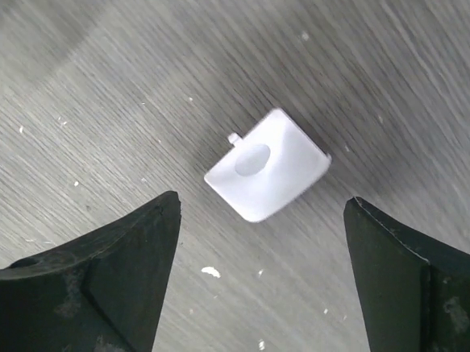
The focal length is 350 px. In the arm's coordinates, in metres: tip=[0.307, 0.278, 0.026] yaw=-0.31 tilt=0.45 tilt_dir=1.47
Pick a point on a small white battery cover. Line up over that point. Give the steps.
Small white battery cover: pixel (268, 176)
Going straight down, the gripper lands at: (264, 188)
Offset right in the picture ≈ 0.001 m
Offset up in the picture ≈ 0.006 m
Picture right, in the arm's axes = (cos(yaw), sin(yaw)) = (cos(-0.31), sin(-0.31)) = (0.952, -0.305)
Picture up, in the arm's axes = (-sin(yaw), cos(yaw)) = (0.305, 0.952)
Move = offset right · picture right + offset up · picture up = 0.001 · (0.952, -0.305) + 0.006 · (0.305, 0.952) = (0.003, 0.005) m
Goal = tip + move = (0.307, 0.278) + (0.003, 0.005) = (0.310, 0.283) m
Length of the move = √(0.003² + 0.005²) = 0.006 m
Lined up already (within 0.02 m)? 0.006 < 0.02, so yes
